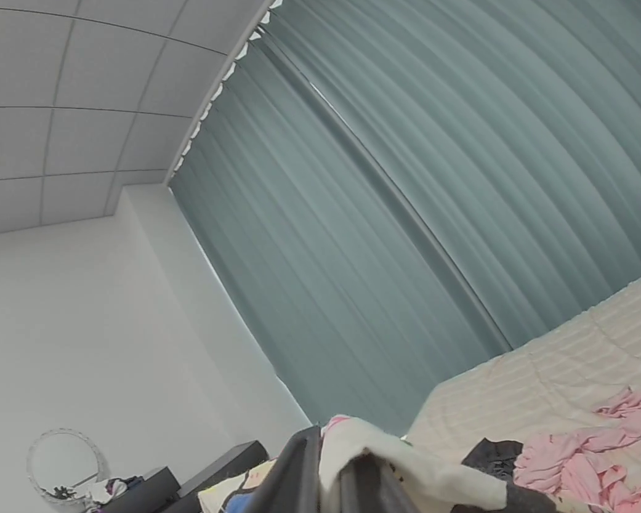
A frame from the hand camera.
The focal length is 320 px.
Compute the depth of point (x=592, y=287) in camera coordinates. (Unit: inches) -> That's 46.0in.
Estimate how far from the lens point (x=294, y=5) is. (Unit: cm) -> Point (x=294, y=5) sits about 177.4cm away.
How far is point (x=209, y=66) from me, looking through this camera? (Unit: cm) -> Roughly 207.6cm.
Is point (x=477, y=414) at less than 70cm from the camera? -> no
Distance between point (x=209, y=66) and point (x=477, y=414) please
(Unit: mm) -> Somewhere around 2613mm.
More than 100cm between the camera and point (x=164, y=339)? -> yes
